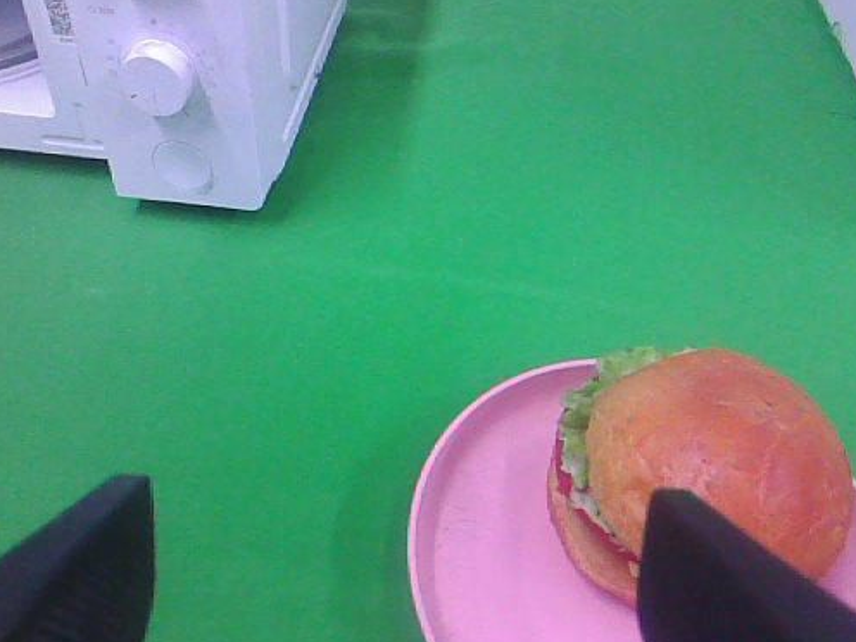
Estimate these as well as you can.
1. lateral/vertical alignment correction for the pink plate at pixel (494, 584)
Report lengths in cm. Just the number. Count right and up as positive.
+4.1, -16.5
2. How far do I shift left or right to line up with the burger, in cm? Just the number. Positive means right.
+10.8
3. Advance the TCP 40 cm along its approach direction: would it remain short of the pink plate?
no
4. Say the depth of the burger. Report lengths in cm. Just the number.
30.6
